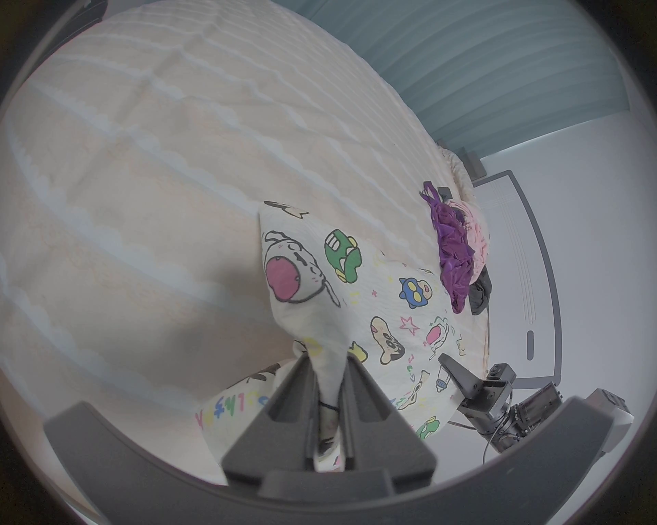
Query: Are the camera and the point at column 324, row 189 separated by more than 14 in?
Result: no
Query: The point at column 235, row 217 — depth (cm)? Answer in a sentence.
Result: Relative to the camera, the point at column 235, row 217 sits at a depth of 12.9 cm.
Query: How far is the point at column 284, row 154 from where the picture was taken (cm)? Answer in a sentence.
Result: Seen from the camera, the point at column 284, row 154 lies at a depth of 16.9 cm.
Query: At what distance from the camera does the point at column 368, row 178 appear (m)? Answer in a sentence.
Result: From the lens, the point at column 368, row 178 is about 0.260 m away.
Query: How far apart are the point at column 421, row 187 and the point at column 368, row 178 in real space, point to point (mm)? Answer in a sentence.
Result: The distance of the point at column 421, row 187 from the point at column 368, row 178 is about 266 mm.
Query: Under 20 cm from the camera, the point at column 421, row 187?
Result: no
